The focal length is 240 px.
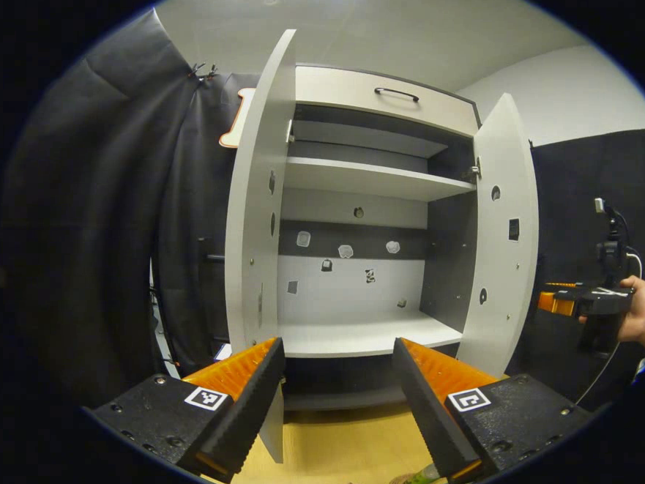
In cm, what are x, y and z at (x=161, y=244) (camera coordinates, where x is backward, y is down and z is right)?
(-63.9, 1.2, -53.2)

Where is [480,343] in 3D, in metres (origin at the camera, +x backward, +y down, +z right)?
(-0.398, 0.269, 0.355)

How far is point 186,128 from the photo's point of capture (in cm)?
65.8

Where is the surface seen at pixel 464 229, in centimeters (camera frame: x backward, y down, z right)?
(-53.9, -3.7, 37.6)

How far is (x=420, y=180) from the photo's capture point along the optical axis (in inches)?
19.66

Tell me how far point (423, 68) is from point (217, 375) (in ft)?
7.91

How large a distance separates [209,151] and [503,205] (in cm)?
88.9

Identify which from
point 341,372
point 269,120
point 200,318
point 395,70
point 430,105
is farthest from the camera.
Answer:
point 395,70

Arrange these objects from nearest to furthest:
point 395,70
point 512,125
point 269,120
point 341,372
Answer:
point 269,120
point 512,125
point 341,372
point 395,70

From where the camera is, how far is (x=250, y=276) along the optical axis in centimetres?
19.9

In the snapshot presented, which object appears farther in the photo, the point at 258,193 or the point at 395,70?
the point at 395,70

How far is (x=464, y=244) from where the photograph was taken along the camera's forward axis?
536 mm

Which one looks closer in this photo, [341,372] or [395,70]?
[341,372]

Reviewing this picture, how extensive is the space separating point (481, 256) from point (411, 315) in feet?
1.16

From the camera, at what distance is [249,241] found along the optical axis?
19.3 centimetres

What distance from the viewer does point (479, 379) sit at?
0.07 m

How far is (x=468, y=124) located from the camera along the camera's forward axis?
46.6 cm

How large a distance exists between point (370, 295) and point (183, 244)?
64.7 cm

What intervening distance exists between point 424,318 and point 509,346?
356 mm

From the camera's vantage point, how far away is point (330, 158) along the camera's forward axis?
0.70 meters

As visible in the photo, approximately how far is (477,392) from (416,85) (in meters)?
0.70

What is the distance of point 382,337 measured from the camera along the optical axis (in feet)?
1.74

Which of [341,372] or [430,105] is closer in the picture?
[430,105]
